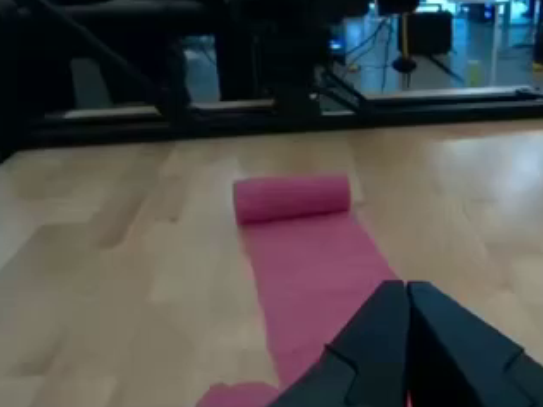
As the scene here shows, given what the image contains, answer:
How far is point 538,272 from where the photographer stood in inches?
15.16

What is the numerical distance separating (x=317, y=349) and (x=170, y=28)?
915 mm

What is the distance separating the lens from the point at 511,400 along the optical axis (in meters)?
0.06

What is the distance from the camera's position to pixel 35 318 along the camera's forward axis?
0.40 metres

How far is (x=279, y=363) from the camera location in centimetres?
33.2

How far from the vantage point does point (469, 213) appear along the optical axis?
0.48 m

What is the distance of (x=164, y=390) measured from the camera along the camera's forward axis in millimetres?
323

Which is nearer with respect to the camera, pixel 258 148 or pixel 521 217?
pixel 521 217

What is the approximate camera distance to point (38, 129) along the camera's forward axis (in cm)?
78.2

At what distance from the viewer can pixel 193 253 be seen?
0.47 m

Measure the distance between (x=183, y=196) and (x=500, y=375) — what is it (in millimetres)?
525

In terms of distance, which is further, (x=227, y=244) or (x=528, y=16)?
(x=528, y=16)

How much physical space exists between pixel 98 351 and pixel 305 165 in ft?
1.06

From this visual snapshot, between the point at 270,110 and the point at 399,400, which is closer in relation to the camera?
the point at 399,400

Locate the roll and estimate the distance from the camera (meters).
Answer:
(292, 198), 0.490 meters

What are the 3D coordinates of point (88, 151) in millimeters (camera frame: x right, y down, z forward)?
(-222, -63, 724)

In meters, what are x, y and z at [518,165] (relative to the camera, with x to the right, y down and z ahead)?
(0.265, -0.041, 0.568)

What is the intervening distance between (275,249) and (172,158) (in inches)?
10.54
